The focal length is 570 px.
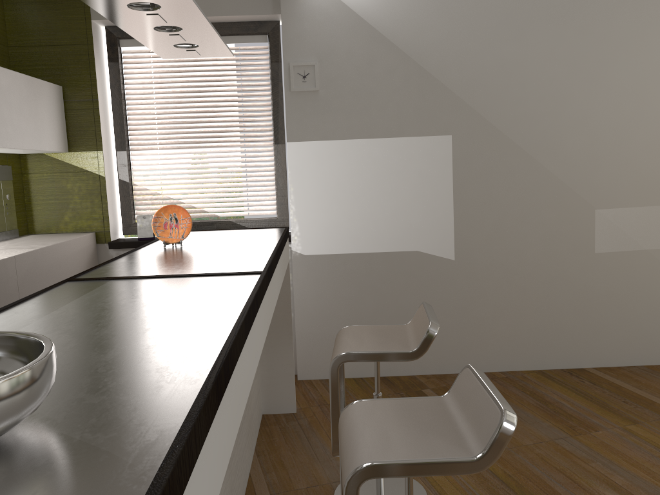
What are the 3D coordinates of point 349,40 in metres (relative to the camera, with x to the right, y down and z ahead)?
(0.13, -1.34, 3.70)

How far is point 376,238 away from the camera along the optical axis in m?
3.88

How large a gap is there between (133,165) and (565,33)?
3.06 meters

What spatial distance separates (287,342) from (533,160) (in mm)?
2031

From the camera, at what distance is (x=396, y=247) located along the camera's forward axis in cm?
389

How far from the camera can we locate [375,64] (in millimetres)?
3720

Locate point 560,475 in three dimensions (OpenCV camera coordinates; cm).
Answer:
(108, 107, 268)

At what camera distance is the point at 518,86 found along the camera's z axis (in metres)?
3.76

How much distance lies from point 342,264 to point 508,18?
1.94 m

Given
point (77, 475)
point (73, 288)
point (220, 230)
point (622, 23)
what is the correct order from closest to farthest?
1. point (77, 475)
2. point (73, 288)
3. point (220, 230)
4. point (622, 23)

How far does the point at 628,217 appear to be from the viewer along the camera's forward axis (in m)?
3.90

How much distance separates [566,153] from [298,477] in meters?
2.68

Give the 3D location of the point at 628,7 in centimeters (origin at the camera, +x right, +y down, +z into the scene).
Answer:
(194, -156, 371)

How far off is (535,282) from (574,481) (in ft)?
5.22

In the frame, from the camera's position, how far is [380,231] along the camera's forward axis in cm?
387

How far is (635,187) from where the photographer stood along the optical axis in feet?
12.7

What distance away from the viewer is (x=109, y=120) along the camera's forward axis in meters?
4.00

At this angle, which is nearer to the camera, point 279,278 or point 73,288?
point 73,288

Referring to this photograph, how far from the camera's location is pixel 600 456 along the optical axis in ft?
9.31

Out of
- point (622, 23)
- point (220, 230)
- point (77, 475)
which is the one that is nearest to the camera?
point (77, 475)

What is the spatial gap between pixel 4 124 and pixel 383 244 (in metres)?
2.35

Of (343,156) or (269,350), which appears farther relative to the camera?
(343,156)

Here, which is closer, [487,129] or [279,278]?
[279,278]
